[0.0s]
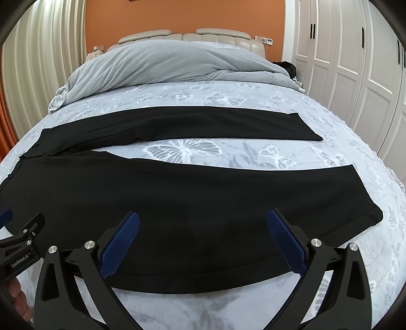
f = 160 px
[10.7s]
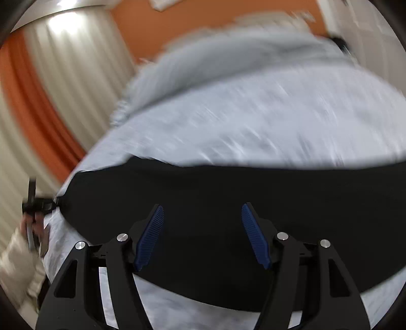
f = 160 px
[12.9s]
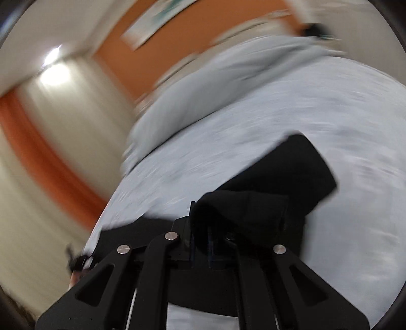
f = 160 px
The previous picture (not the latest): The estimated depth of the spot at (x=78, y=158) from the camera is 1195 millimeters.
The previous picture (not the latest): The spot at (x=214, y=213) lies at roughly 193 millimeters from the camera.
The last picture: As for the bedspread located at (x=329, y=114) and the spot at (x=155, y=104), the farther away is the spot at (x=155, y=104).
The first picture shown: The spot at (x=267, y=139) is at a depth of 312 millimeters.
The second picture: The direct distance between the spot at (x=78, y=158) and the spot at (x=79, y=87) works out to 804 millimeters.
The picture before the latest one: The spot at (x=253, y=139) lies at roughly 289 millimeters from the camera.
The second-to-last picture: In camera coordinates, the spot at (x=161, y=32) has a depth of 1464 millimeters.
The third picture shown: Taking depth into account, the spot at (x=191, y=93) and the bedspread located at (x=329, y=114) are 679 millimeters apart.
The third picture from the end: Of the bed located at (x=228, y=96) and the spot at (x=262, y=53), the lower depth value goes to the bed located at (x=228, y=96).
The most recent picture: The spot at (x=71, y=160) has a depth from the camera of 1263 millimeters.
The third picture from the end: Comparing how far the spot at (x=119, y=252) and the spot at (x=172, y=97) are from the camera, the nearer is the spot at (x=119, y=252).
